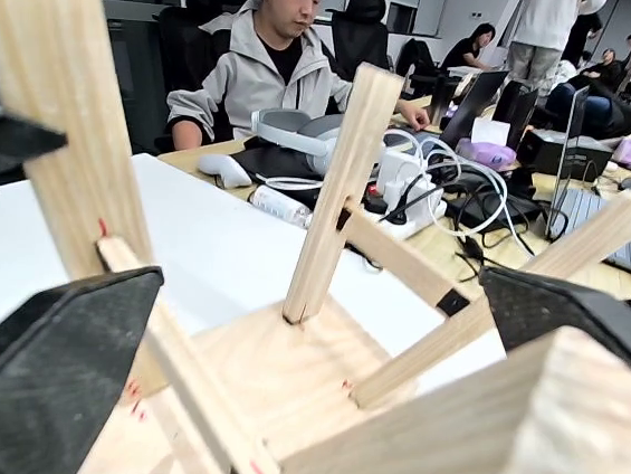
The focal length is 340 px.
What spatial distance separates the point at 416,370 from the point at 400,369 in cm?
1.2

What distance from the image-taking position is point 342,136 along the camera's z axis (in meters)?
0.250

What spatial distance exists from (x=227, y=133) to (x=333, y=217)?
95.3 cm

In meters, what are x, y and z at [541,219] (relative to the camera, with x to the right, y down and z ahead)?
(0.453, -0.034, 0.680)

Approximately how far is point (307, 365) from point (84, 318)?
0.867 feet

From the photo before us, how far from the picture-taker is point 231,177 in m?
0.635

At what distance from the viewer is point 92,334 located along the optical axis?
0.221 ft

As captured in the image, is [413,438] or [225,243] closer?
[413,438]

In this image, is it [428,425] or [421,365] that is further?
[421,365]

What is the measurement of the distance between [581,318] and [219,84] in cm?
115.6

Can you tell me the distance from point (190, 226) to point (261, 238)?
0.106 meters

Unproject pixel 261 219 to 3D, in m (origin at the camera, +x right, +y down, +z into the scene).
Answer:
(-0.085, -0.027, 0.541)

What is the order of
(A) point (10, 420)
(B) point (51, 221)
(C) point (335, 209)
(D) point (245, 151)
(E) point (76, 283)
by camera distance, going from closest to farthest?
(A) point (10, 420)
(E) point (76, 283)
(B) point (51, 221)
(C) point (335, 209)
(D) point (245, 151)

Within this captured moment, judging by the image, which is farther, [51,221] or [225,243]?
[225,243]

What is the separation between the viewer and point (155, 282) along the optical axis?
0.094 meters

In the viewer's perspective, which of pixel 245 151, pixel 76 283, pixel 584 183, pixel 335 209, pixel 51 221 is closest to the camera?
pixel 76 283

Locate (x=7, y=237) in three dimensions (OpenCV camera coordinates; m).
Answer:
(-0.386, 0.001, 0.429)

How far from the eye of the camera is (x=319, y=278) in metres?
0.319

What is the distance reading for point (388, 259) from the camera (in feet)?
0.836

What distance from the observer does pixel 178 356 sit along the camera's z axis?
131mm

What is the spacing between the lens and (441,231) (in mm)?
601

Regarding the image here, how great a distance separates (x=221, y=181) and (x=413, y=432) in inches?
25.61

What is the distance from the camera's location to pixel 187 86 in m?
1.101
